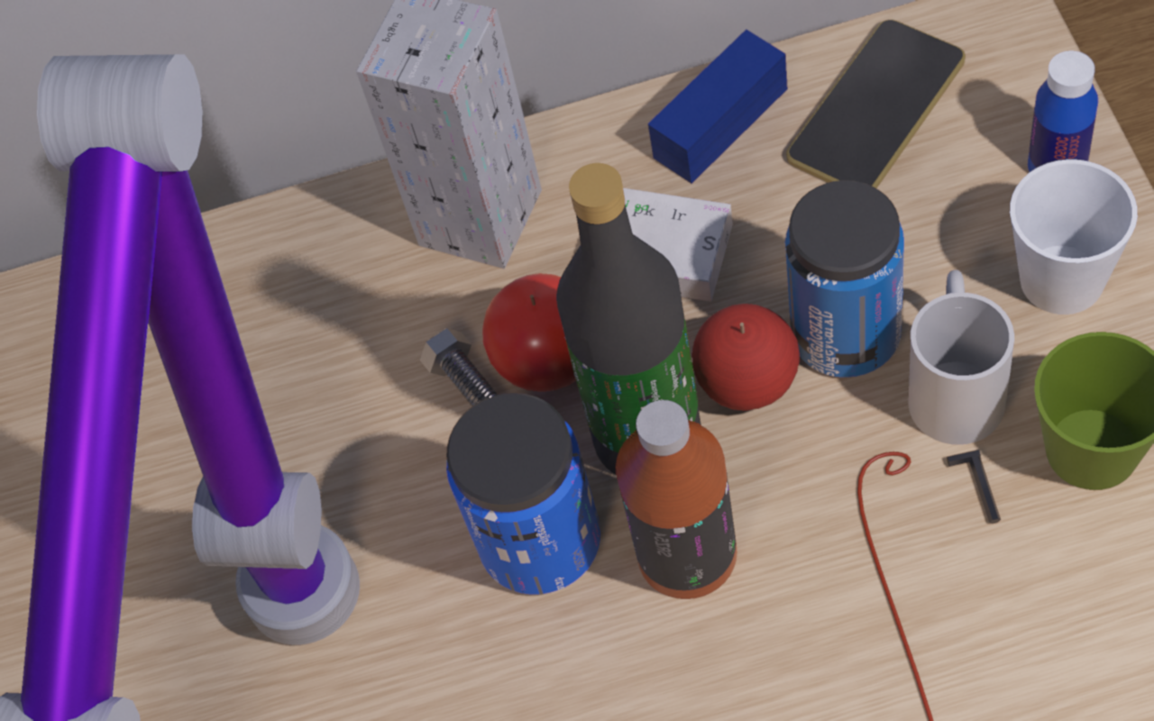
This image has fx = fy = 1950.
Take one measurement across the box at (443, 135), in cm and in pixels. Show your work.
Actual size ~ 10.3 cm
Endpoints: (385, 150), (523, 115)
Size in pixels = sqrt((523 - 385)**2 + (150 - 115)**2) = 142 px
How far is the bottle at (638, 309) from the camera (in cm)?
117.6
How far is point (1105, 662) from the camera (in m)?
1.226
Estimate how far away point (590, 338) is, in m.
1.171
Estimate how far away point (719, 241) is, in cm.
138.6
